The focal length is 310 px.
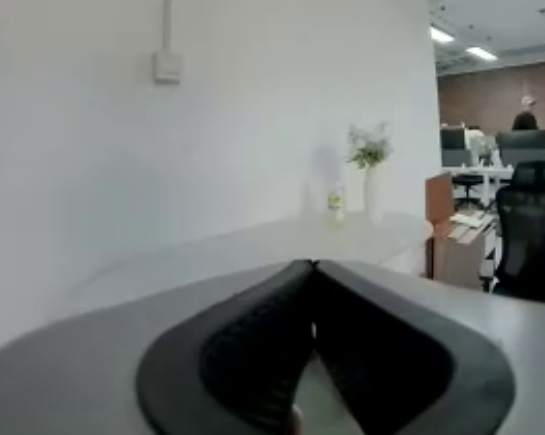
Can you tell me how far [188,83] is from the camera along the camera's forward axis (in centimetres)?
95.8

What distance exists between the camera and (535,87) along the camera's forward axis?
3.718 meters

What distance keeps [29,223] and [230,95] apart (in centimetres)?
74.9

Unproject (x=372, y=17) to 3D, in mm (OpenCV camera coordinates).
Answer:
(558, -1102, 1429)

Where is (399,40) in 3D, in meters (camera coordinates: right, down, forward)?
(0.796, -1.079, 1.613)

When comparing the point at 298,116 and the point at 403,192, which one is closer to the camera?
the point at 298,116

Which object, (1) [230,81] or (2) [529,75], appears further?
(2) [529,75]

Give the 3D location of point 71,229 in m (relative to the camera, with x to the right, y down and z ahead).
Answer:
(-0.576, 0.063, 0.863)

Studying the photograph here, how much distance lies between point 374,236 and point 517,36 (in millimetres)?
5204

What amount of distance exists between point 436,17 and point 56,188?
4408 mm

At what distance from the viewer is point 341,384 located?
109mm

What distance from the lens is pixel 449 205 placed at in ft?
7.344

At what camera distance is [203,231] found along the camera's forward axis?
1113 mm

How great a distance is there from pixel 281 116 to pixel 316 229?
470 mm

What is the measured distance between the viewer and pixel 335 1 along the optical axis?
1246 millimetres

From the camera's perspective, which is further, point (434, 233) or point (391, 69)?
point (434, 233)

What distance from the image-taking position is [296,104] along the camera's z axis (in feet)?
4.057

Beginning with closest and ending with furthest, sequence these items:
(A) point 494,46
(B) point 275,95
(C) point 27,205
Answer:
(C) point 27,205, (B) point 275,95, (A) point 494,46

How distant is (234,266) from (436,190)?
178.9cm

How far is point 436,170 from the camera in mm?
2127

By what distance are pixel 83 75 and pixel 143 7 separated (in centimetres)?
28.9

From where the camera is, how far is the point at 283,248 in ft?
3.382

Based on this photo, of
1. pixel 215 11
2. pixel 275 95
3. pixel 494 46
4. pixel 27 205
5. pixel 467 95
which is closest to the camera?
pixel 27 205
